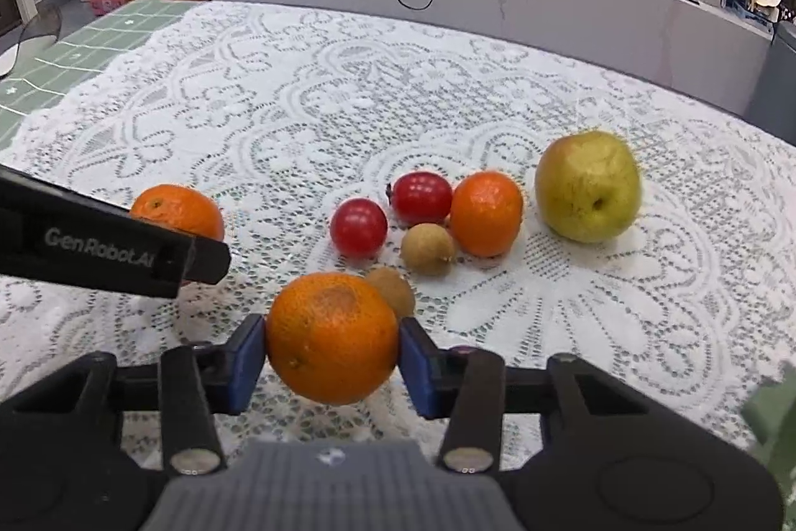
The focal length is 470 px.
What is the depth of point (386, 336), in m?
0.13
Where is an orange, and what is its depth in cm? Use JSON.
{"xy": [331, 332], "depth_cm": 12.7}
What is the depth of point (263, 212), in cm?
27.6
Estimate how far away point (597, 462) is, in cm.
5.1
